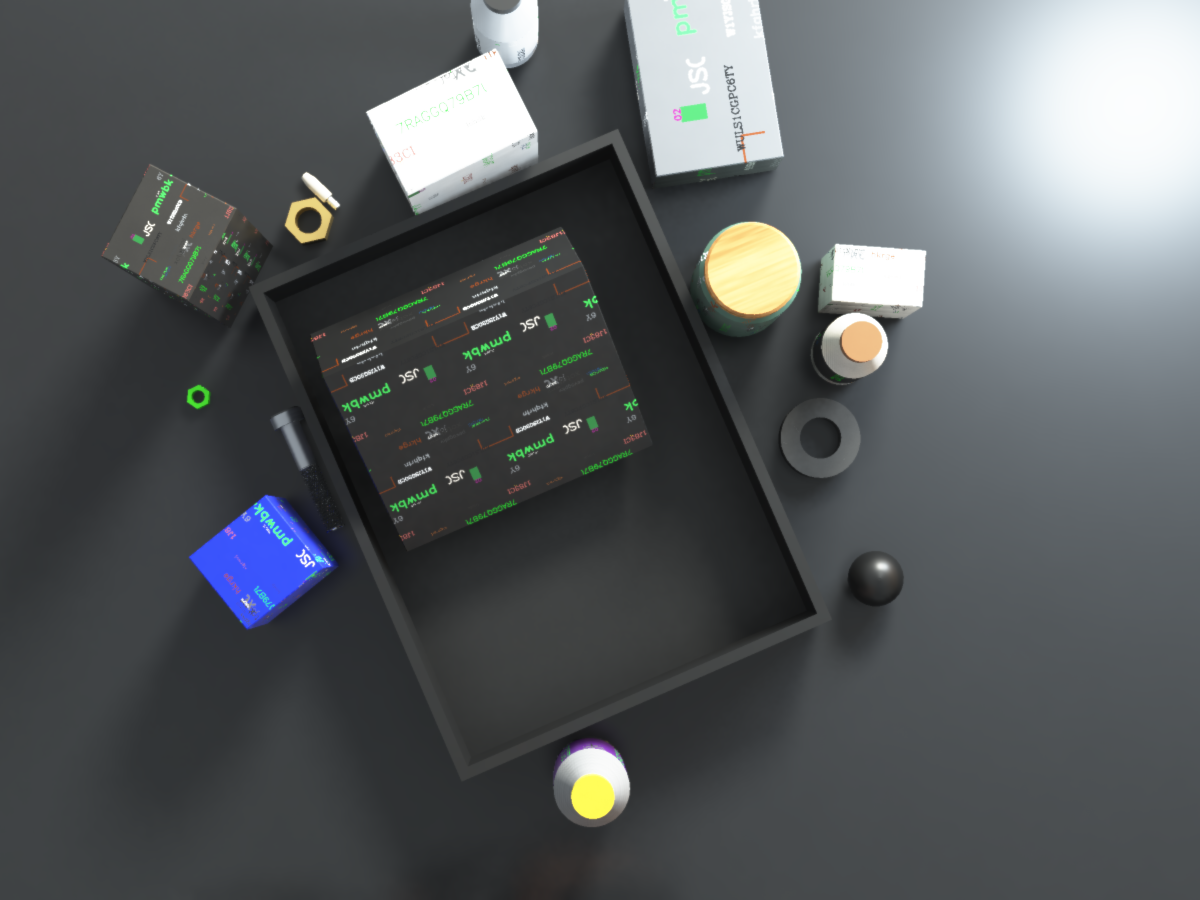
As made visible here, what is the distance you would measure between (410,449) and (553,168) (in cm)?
23.8

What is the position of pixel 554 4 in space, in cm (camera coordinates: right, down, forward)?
(-3.6, -34.9, 180.2)

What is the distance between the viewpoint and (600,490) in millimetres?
1786

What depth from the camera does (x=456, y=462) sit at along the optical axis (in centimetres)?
169.6

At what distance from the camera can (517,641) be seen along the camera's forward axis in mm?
1780

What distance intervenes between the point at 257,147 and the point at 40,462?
11.67 inches

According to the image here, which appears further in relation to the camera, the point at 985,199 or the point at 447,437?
the point at 985,199

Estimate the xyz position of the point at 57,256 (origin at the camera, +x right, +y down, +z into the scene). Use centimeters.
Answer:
(-42.1, -15.0, 178.7)

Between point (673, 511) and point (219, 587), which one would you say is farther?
point (673, 511)

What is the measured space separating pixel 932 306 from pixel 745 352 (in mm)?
151

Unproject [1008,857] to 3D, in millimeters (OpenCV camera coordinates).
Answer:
(317, 316, 1784)

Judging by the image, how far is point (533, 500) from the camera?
1784 mm

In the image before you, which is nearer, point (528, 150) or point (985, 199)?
point (528, 150)

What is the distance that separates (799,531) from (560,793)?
0.295 meters

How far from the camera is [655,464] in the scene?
1.787 meters

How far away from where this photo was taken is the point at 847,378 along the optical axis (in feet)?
5.666

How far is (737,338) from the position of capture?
179.5 centimetres

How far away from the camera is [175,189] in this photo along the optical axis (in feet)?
5.192

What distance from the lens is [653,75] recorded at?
1.739 m

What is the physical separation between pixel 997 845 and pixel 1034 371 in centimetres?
37.0

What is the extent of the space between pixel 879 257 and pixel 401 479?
0.390m
